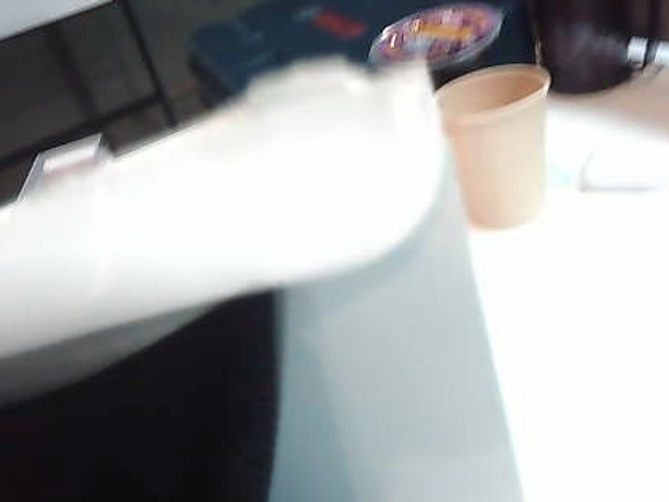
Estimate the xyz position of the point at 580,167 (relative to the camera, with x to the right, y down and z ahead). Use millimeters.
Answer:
(183, -62, 546)

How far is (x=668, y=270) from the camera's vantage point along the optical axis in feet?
1.397

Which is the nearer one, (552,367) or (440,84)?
(552,367)

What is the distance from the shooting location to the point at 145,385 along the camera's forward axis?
103 millimetres

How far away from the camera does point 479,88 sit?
0.503 meters

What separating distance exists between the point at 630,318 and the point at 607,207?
0.118 metres

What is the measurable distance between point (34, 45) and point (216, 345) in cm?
257.7

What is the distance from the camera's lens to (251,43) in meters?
0.764

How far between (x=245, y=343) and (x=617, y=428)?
0.290 meters

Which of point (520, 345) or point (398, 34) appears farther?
point (398, 34)

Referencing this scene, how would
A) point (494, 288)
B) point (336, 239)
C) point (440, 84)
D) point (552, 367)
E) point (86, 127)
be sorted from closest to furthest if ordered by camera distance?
point (336, 239) → point (552, 367) → point (494, 288) → point (440, 84) → point (86, 127)

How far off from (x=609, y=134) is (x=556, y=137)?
40 millimetres

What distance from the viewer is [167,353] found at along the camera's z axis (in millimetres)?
101

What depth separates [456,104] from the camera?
0.500 meters

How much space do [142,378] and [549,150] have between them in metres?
0.531

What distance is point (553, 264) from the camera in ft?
1.506

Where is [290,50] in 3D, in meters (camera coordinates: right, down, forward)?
(-0.043, -0.195, 0.700)

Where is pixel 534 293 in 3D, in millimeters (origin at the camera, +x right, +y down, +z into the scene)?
(120, 25, 440)

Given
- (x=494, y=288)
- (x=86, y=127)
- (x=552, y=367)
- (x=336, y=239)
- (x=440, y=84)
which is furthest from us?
(x=86, y=127)

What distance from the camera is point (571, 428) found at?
34.9 cm

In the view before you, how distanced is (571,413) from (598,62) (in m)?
0.384

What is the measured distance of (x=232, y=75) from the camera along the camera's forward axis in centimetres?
68.1

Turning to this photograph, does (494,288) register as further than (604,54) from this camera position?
No
